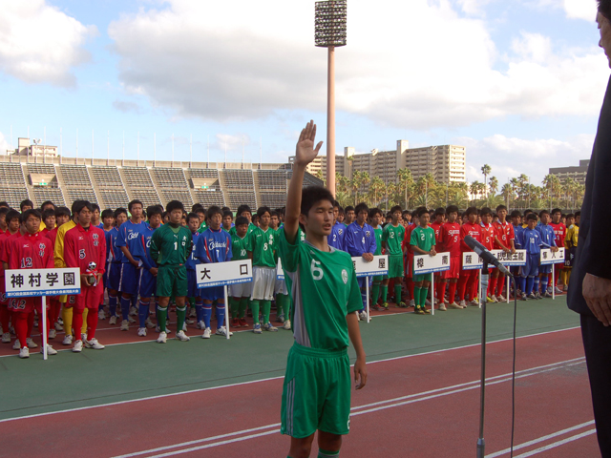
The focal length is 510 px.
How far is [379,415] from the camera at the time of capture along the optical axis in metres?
5.00

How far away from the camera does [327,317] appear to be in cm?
297

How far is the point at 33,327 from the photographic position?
31.3ft

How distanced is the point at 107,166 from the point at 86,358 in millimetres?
64015

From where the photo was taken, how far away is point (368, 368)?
22.1 ft

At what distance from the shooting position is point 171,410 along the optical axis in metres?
5.19

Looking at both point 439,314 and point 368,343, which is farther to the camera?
point 439,314

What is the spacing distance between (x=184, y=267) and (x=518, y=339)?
5.78 metres

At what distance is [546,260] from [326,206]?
11521mm

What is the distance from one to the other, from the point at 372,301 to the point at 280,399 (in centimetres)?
621

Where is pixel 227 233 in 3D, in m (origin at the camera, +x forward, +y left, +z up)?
(9.26, 1.42, -0.08)

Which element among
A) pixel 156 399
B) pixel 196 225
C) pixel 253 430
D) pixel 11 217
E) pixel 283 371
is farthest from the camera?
pixel 196 225

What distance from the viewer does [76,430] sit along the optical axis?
470 cm

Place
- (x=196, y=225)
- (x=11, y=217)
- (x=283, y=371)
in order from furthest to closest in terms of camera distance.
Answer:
(x=196, y=225) > (x=11, y=217) > (x=283, y=371)

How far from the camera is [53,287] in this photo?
7.31 metres

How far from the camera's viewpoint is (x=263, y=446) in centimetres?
434

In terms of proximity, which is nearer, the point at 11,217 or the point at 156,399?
the point at 156,399

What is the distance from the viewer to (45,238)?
7769mm

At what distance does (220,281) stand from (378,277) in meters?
4.07

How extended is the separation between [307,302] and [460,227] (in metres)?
9.54

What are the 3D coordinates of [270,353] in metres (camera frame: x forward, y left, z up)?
(7.61, 0.52, -1.88)

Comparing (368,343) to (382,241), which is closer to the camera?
(368,343)

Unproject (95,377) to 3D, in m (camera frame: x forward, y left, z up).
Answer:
(6.41, 2.65, -1.87)
